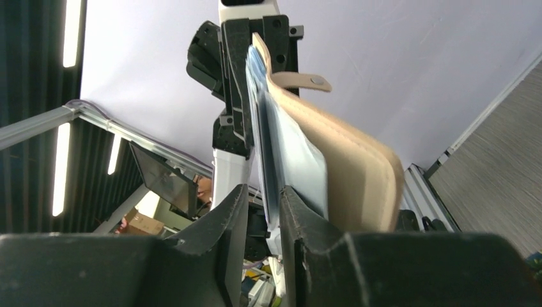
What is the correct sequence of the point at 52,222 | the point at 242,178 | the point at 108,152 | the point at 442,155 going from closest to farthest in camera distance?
1. the point at 242,178
2. the point at 442,155
3. the point at 52,222
4. the point at 108,152

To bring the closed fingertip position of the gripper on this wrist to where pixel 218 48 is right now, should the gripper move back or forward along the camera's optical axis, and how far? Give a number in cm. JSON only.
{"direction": "forward", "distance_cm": 17.0}

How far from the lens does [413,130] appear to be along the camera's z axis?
69.2 cm

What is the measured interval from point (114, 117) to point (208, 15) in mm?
416

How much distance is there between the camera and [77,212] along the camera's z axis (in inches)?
133.65

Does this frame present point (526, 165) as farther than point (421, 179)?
No

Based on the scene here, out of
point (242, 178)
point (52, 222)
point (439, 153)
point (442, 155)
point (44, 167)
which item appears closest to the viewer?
point (242, 178)

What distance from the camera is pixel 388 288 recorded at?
0.099ft

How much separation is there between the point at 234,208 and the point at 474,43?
71.0cm

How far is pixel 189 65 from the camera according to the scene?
34.5cm

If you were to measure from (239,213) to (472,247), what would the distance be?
0.083 metres

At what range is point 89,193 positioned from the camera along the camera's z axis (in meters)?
3.477

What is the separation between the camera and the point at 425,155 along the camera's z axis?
71.9cm

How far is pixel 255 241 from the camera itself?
19.84 inches

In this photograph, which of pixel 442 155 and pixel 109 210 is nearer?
pixel 442 155

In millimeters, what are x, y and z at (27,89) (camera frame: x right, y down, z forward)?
(-1727, -486, 1964)

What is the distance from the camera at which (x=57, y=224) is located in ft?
10.222

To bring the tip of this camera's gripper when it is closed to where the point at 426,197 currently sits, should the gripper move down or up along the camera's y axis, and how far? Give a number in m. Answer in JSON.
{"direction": "down", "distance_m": 0.074}

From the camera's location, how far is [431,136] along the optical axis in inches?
27.23

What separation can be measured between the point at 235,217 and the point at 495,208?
523 millimetres

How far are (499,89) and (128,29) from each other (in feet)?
2.903

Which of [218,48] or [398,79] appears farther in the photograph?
[398,79]

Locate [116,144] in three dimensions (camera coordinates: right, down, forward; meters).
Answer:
(-1.966, -0.157, 3.580)

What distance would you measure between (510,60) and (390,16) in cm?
27.5

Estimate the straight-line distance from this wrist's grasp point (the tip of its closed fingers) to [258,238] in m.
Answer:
0.380

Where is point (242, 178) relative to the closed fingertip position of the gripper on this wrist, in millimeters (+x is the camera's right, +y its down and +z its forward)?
(-36, 15, 280)

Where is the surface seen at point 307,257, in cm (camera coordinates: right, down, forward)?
(0.8, 2.0, 5.5)
